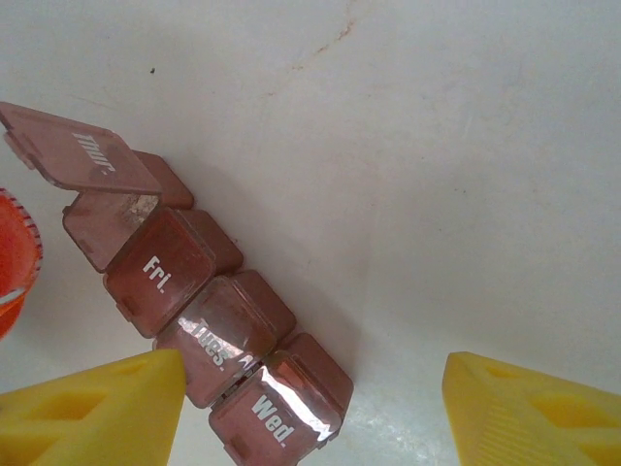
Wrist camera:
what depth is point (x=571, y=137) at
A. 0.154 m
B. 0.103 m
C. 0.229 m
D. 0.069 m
B.
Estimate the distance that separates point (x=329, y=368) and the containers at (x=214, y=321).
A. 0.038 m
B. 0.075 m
A.
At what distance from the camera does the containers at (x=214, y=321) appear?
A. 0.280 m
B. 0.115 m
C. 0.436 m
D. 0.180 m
B.
